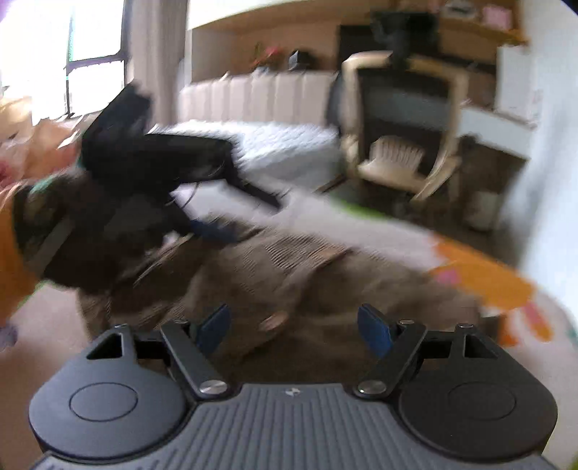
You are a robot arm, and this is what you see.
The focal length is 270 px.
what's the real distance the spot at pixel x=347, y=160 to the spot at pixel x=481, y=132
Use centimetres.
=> 77.2 cm.
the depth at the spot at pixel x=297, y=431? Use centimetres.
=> 4.4 cm.
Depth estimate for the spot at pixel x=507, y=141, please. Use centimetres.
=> 99.5 cm.
